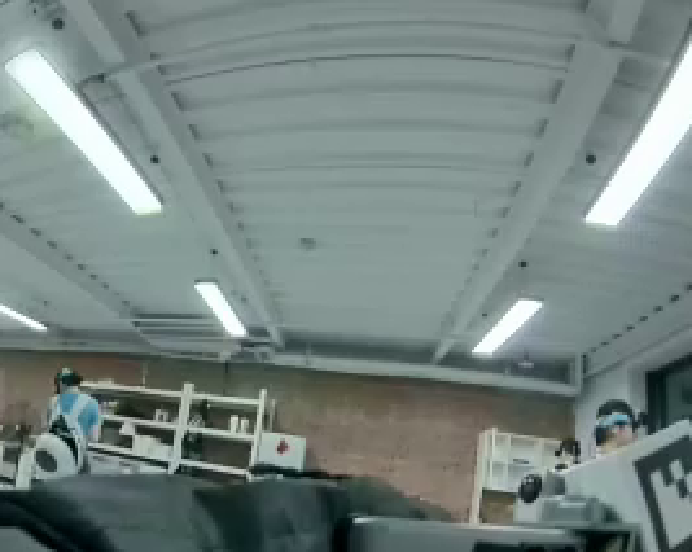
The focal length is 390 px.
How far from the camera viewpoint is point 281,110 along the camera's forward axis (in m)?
2.188

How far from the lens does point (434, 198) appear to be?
9.249 ft

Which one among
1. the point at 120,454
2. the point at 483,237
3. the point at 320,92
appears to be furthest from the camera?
the point at 120,454

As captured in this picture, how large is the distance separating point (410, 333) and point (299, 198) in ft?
8.612

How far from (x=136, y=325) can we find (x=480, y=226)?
13.051ft

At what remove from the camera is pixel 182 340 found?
4.744 m

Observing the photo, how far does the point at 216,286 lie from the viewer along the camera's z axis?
127.06 inches

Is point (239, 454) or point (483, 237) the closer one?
point (483, 237)

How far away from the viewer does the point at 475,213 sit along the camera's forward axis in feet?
9.613

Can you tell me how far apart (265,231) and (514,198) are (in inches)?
69.79

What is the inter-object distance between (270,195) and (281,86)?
89.1cm

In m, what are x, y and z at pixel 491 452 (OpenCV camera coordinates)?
(1.850, 1.958, 4.544)

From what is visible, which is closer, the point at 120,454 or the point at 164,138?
the point at 164,138

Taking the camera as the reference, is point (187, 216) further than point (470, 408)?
No

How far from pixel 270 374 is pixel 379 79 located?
3785mm

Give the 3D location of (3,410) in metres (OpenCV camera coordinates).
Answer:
(-4.747, 1.620, 3.862)

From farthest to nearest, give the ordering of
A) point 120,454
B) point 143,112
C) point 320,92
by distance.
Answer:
point 120,454 → point 320,92 → point 143,112

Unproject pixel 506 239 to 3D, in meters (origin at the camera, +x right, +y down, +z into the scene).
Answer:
(1.096, -0.276, 2.891)

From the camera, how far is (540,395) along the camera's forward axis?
525.1 cm

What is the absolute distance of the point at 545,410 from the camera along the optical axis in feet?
16.914

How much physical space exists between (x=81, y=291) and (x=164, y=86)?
9.367 feet

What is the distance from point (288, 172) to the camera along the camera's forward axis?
8.612ft

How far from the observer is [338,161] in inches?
100.14
